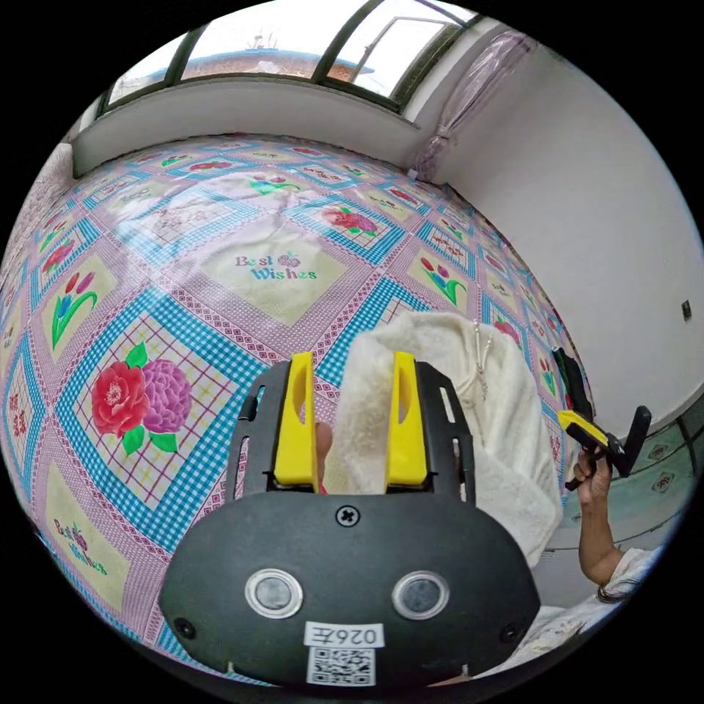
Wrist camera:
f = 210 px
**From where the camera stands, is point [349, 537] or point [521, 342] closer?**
point [349, 537]

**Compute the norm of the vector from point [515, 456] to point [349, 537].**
41.5 cm

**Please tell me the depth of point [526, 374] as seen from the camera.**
37.7 cm

